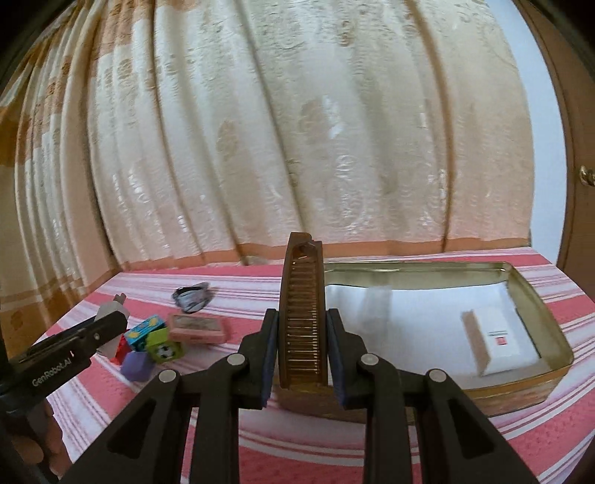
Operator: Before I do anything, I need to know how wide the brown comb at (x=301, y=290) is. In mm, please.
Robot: Around 24 millimeters
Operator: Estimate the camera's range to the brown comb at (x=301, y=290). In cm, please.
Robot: Around 12.4 centimeters
